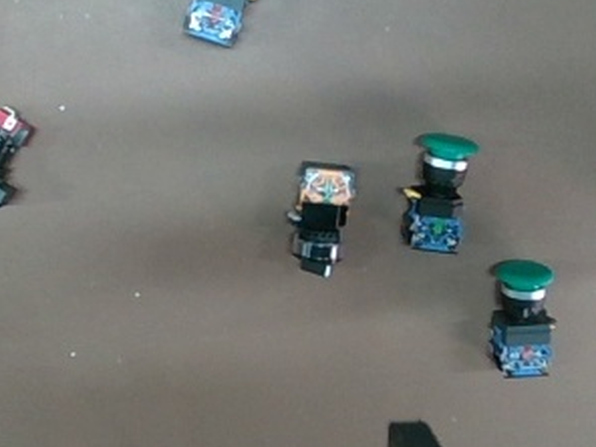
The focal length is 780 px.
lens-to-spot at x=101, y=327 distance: 57.3 cm
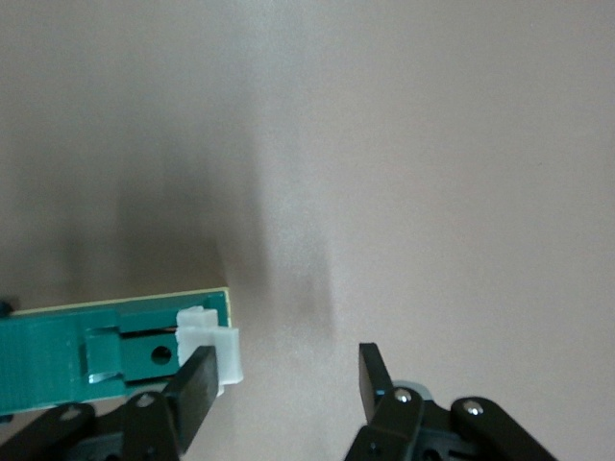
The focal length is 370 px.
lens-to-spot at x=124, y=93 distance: 21.1 cm
